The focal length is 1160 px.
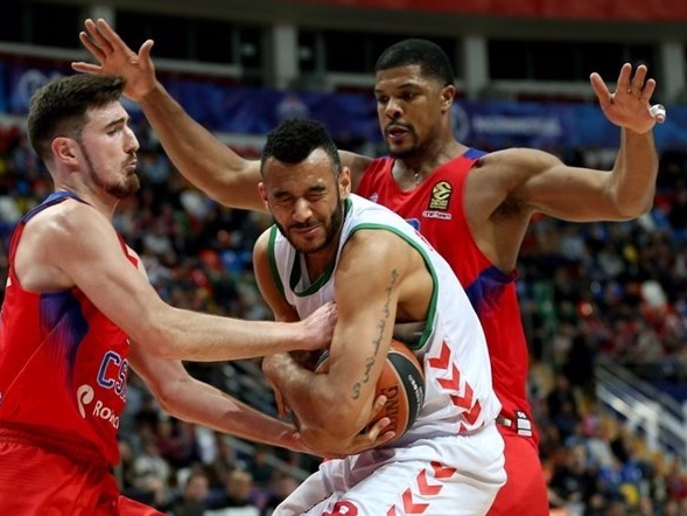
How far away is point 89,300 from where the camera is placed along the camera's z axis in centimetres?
413

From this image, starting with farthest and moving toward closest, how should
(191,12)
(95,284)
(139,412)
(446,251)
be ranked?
(191,12)
(139,412)
(446,251)
(95,284)

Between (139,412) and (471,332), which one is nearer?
(471,332)

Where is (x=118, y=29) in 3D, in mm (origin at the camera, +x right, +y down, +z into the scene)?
(-4502, -4561, 23104)

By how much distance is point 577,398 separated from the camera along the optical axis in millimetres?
17526

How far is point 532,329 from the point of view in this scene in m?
18.0

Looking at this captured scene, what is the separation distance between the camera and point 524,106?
965 inches

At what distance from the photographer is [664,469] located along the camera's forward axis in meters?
17.1

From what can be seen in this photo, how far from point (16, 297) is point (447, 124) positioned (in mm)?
2184

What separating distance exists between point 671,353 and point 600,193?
1501cm

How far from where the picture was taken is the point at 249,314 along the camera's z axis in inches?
624

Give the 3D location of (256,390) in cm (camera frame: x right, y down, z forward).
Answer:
(-108, 164, 1433)

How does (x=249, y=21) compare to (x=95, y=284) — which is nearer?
(x=95, y=284)

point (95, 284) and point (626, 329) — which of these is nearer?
point (95, 284)

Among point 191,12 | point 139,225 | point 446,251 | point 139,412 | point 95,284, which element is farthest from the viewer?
point 191,12

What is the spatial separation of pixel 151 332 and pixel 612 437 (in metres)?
14.1

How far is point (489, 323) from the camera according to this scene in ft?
16.2

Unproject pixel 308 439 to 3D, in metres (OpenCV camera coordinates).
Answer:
(-0.12, 0.64, 4.09)

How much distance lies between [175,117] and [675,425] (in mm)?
13887

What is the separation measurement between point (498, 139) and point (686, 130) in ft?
14.6

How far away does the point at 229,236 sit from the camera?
1851 centimetres

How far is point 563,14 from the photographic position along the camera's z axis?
82.9ft

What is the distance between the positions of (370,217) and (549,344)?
47.4 ft
